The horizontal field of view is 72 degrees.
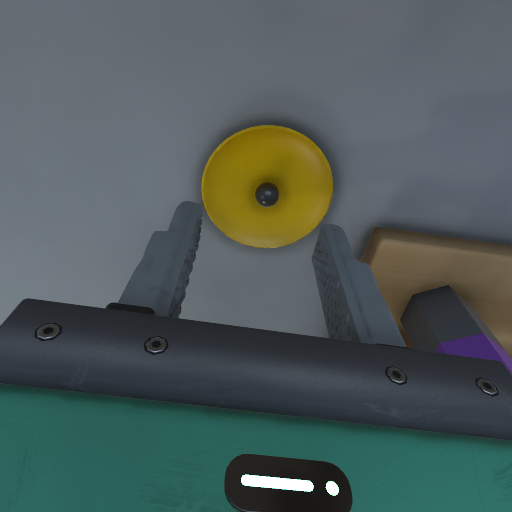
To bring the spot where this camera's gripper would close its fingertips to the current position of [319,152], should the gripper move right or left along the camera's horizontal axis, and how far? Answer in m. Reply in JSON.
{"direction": "right", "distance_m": 0.031}

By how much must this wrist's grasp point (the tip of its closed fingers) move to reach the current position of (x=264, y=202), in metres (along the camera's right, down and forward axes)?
(0.003, -0.017, 0.024)

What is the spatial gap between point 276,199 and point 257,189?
1.1 cm

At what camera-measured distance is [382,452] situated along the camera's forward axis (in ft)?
0.20

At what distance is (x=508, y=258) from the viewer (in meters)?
0.20

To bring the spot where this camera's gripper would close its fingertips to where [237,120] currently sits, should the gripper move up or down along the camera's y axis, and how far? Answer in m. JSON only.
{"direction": "up", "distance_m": 0.059}

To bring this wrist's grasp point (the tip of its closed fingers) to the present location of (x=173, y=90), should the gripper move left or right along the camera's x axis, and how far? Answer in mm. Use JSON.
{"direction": "left", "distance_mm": 42}

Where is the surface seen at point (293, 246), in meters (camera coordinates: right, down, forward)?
(0.024, -0.006, 0.224)

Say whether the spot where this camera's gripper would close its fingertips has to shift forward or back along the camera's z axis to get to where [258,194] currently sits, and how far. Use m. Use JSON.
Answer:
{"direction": "forward", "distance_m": 0.024}

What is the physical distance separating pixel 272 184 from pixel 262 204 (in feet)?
0.04

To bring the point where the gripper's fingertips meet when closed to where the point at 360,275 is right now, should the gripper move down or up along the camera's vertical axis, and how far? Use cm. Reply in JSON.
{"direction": "down", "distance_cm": 1.8}

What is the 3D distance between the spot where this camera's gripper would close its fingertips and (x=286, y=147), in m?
0.05

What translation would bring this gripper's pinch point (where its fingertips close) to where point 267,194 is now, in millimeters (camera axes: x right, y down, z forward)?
(4, -21, 22)

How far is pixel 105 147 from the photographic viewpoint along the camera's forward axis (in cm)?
19.0

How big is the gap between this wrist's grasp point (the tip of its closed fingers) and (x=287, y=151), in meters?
0.05

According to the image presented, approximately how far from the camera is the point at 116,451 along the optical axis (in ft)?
0.17

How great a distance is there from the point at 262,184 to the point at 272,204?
12mm

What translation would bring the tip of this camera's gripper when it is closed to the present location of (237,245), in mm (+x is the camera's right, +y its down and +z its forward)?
(-13, 5, 60)

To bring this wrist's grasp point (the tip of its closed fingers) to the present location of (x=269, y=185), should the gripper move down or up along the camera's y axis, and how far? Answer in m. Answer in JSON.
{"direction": "up", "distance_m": 0.026}

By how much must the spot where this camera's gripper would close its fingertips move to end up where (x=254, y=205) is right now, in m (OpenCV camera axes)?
(-0.003, -0.018, 0.040)
